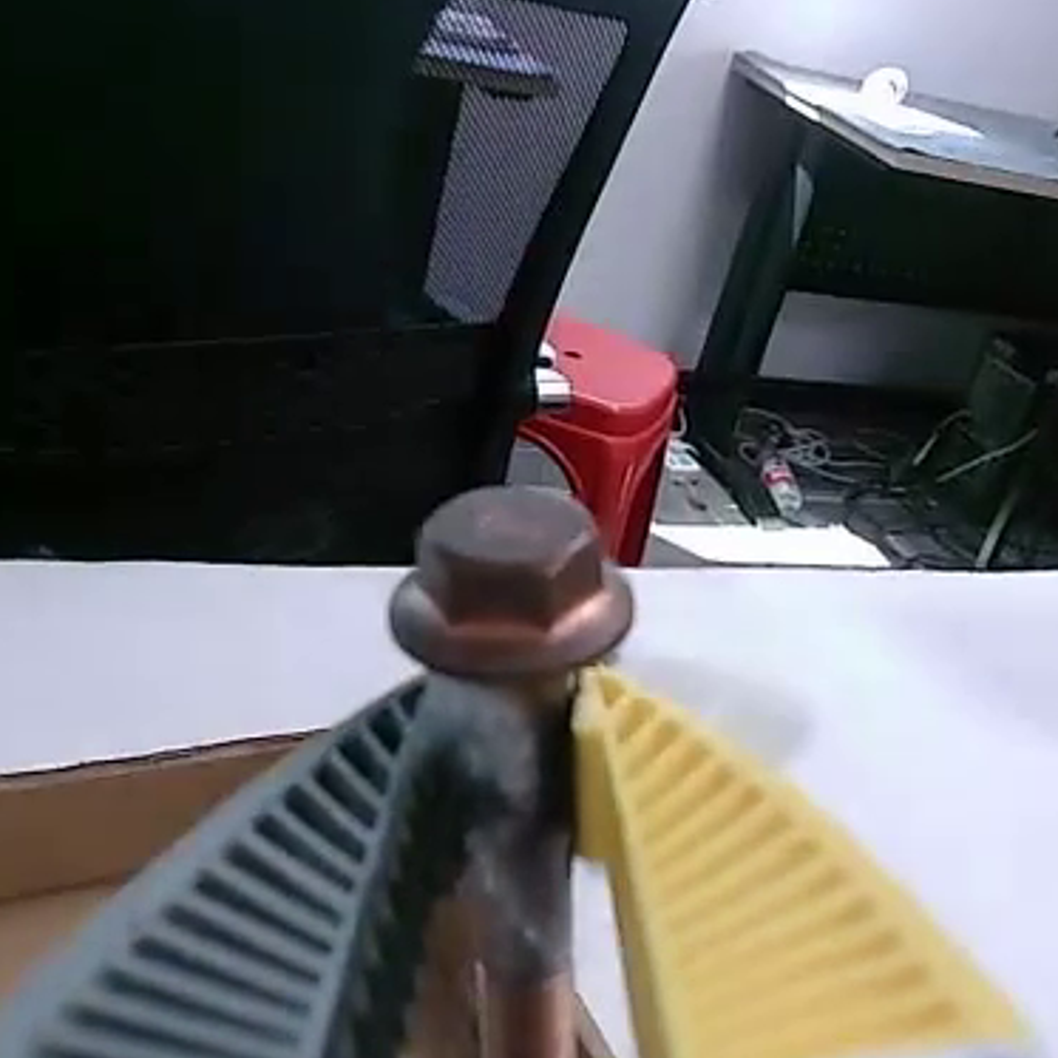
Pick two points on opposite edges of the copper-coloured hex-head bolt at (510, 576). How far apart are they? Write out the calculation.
Physical size ≈ 1.8 cm
Edge pixels: (510, 489), (510, 682)
Apparent size = 682 - 489 = 193 px
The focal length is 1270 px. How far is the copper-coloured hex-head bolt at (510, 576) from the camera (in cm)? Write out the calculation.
Distance from the camera = focal length · physical size / apparent size = 1270 · 1.8 / 193 = 11.8 cm
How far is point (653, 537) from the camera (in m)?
1.89
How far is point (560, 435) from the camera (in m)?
1.50
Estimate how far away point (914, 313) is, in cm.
239.8
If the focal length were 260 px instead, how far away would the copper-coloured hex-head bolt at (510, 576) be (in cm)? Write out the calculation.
Distance from the camera = focal length · physical size / apparent size = 260 · 1.8 / 193 = 2.4 cm
